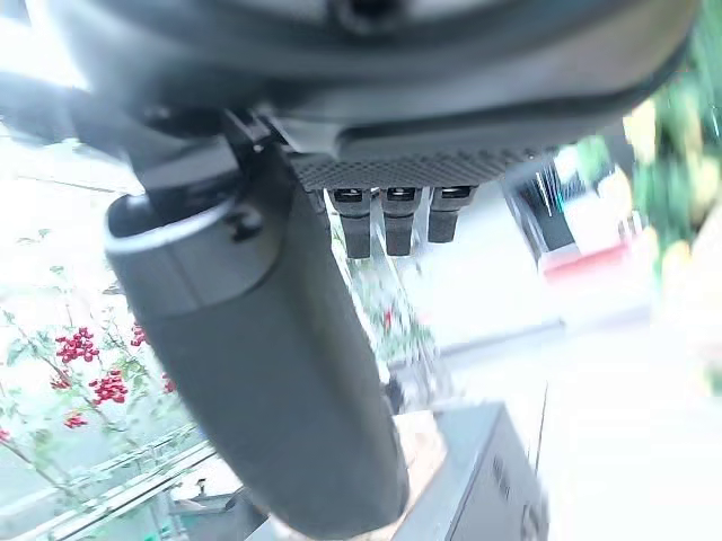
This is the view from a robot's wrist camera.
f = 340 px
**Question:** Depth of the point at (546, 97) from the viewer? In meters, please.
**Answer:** 0.051

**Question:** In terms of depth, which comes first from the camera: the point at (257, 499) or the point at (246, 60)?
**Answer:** point at (246, 60)

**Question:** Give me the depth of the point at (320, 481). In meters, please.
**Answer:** 0.071

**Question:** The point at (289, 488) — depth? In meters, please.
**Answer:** 0.071

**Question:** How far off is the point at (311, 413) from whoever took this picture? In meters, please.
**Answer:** 0.063

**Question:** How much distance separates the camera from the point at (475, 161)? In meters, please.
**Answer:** 0.074

